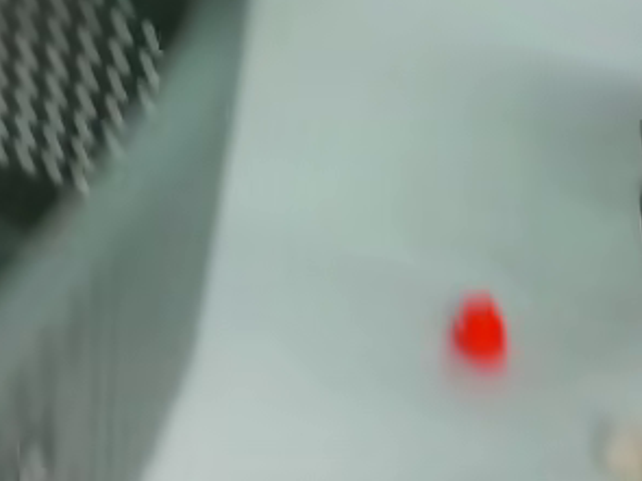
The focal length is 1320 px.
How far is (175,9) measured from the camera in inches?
14.52

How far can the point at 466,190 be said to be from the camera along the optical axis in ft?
1.65

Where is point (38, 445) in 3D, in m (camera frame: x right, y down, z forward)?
(-0.052, 0.038, 0.246)

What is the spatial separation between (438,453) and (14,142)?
166mm

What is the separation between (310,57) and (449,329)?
16.3cm

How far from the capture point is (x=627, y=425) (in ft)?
1.36

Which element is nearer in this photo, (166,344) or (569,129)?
(166,344)

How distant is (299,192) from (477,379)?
0.346ft

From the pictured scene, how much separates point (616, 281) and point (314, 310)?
0.370 ft

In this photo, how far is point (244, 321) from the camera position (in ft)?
1.43

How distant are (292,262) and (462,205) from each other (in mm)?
75

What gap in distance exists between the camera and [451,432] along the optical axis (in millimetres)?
410

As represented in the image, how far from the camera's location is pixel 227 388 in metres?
0.41

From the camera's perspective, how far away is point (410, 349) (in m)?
0.43

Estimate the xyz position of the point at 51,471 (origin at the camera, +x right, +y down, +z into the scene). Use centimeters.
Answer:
(-5.2, 4.5, 25.9)

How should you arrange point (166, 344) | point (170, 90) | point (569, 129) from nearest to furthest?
point (170, 90) < point (166, 344) < point (569, 129)

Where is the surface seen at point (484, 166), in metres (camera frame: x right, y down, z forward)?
(0.064, -0.029, 0.514)

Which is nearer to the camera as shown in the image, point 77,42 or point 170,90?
point 170,90

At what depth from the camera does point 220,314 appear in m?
0.44

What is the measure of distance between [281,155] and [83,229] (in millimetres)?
282

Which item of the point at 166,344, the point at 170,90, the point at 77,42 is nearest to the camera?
the point at 170,90

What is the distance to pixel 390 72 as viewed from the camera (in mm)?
556

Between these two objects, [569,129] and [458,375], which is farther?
[569,129]
